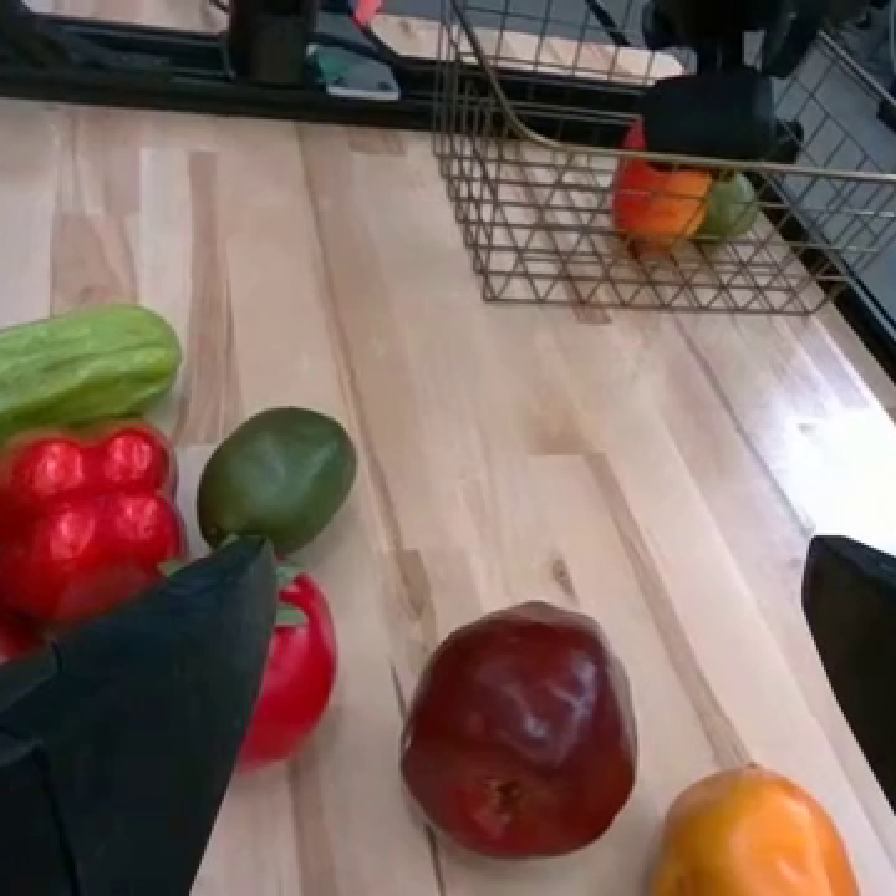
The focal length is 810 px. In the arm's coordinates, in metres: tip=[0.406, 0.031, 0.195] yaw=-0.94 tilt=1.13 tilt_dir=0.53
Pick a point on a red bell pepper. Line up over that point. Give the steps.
Red bell pepper: at (75, 513)
Going straight down, the gripper lands: below the picture
Gap right in the picture ≈ -0.112 m
Gap up in the picture ≈ 0.091 m
Picture right, in the arm's axes = (cos(yaw), sin(yaw)) = (cos(-0.94), sin(-0.94)) = (0.590, -0.808)
Picture up, in the arm's axes = (-sin(yaw), cos(yaw)) = (0.808, 0.590)
Move = gap right · picture right + gap up · picture up = -0.112 · (0.590, -0.808) + 0.091 · (0.808, 0.590) = (0.007, 0.144) m
Target = tip + move = (0.406, 0.031) + (0.007, 0.144) = (0.413, 0.175) m
Distance to move = √(0.007² + 0.144²) = 0.144 m
Lined up before the move (within 0.02 m)? 0.144 ≥ 0.02, so no
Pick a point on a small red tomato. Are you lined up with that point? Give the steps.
Small red tomato: at (302, 655)
Going straight down, the gripper lands: below the picture
Gap right in the picture ≈ -0.037 m
Gap up in the picture ≈ 0.059 m
Picture right, in the arm's axes = (cos(yaw), sin(yaw)) = (cos(-0.94), sin(-0.94)) = (0.590, -0.808)
Picture up, in the arm's axes = (-sin(yaw), cos(yaw)) = (0.808, 0.590)
Move = gap right · picture right + gap up · picture up = -0.037 · (0.590, -0.808) + 0.059 · (0.808, 0.590) = (0.026, 0.065) m
Target = tip + move = (0.406, 0.031) + (0.026, 0.065) = (0.432, 0.096) m
Distance to move = √(0.026² + 0.065²) = 0.070 m
Lined up (within 0.02 m)? 0.070 ≥ 0.02, so no
